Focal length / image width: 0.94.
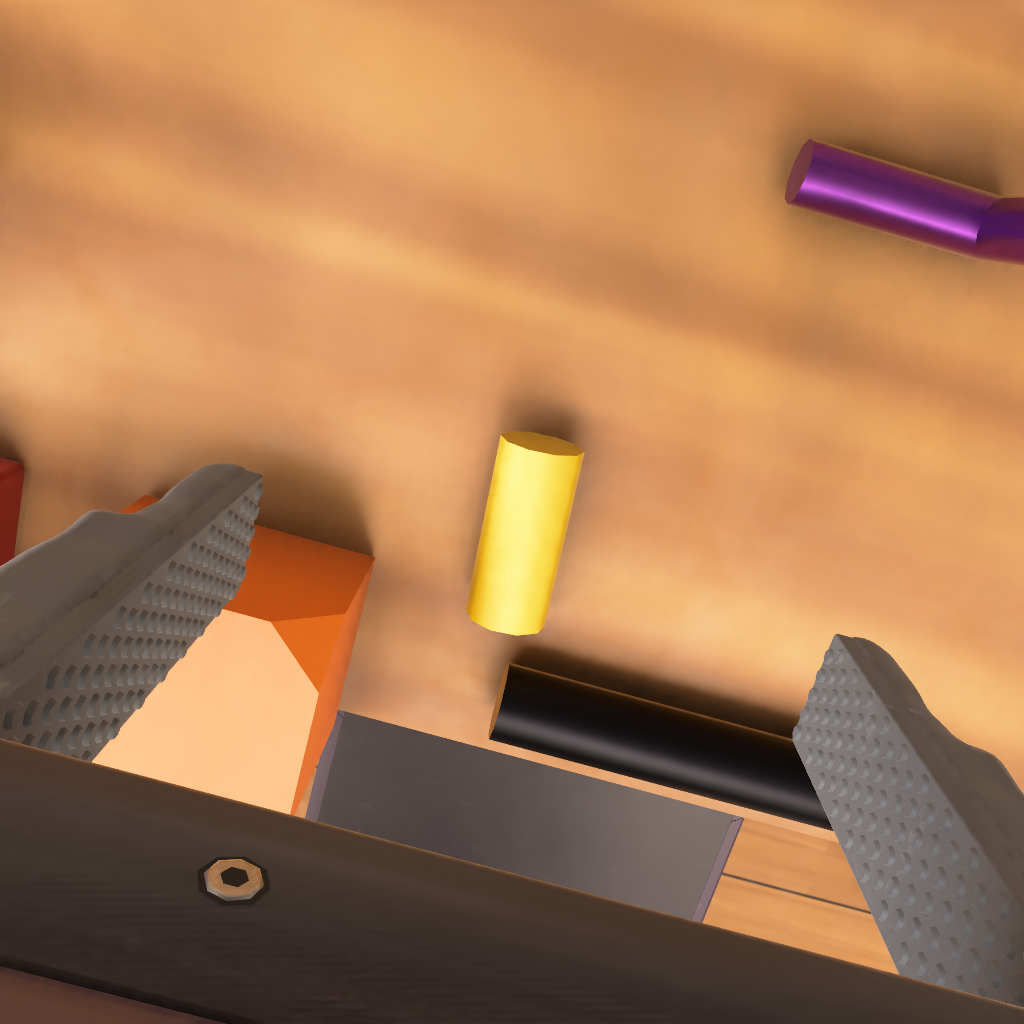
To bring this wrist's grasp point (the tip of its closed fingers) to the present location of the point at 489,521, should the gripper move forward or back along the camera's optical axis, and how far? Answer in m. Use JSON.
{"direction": "forward", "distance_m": 0.042}

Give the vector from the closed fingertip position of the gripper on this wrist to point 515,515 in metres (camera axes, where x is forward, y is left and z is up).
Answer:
(0.037, 0.004, 0.018)

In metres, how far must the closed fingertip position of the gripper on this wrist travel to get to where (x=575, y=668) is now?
0.073

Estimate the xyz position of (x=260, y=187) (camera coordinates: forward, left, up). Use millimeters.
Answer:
(221, 58, 74)

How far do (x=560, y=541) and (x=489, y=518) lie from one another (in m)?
0.018

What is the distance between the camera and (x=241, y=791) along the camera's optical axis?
0.688ft

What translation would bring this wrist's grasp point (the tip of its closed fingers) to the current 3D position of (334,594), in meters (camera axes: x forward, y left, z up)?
(0.034, 0.045, 0.000)

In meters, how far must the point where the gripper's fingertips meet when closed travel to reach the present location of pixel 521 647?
0.069

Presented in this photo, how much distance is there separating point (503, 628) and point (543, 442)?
0.045 m

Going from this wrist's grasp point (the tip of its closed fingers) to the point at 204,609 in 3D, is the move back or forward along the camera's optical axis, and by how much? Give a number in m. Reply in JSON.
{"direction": "back", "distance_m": 0.024}

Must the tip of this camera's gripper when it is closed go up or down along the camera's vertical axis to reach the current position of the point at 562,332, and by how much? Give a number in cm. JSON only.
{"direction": "up", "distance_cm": 6.1}

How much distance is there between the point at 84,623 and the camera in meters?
0.112

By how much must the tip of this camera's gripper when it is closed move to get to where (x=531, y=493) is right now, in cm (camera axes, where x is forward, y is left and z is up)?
(3.5, 0.0, 2.3)

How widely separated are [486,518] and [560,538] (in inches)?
0.72

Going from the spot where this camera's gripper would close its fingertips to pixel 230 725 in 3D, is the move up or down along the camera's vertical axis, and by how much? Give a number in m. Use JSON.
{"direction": "down", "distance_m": 0.027}

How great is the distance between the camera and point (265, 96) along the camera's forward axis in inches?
8.49

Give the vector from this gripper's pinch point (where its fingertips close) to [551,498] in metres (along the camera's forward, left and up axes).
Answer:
(0.036, -0.005, 0.022)

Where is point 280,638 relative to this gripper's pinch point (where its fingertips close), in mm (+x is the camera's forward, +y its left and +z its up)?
(14, 52, -7)

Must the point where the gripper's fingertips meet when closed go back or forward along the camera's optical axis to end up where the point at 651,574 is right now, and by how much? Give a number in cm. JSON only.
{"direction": "forward", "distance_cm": 6.0}

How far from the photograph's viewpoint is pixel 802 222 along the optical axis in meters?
0.218
